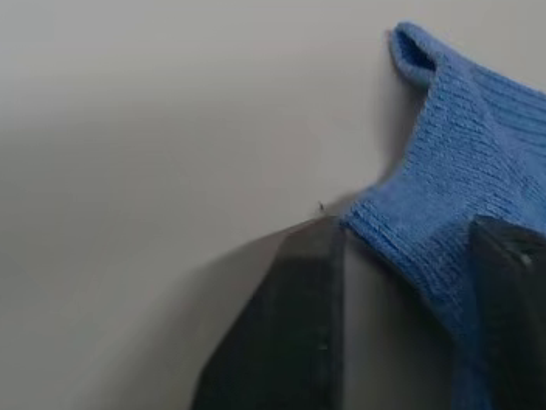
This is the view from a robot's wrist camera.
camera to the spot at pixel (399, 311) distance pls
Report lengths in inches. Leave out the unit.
4.1

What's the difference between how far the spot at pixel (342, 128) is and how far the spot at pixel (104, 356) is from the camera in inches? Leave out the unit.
1.2

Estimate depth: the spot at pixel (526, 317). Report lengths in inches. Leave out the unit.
2.6

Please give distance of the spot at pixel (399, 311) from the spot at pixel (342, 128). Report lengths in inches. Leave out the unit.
1.5

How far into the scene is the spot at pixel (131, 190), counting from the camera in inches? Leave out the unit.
3.9

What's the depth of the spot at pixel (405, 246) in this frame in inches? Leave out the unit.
3.9

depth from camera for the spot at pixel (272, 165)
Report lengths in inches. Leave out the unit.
4.3

